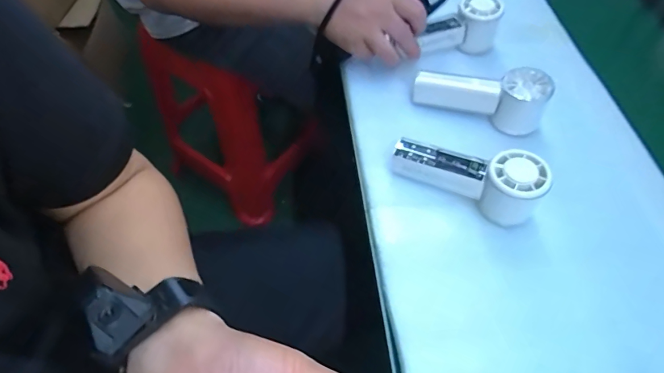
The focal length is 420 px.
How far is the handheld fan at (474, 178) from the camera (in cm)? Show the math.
Opposite edges: (397, 140), (534, 209)
True size ≈ 16.0 cm
Size in pixels = √((534 - 397)² + (209 - 140)²) = 153 px
Depth = focal length · true size / size in pixels = 420 · 16.0 / 153 = 43.9 cm
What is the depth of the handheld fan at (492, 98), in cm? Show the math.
Opposite edges: (411, 97), (552, 97)
True size ≈ 17.0 cm
Size in pixels = 552 - 411 = 141 px
Depth = focal length · true size / size in pixels = 420 · 17.0 / 141 = 50.6 cm
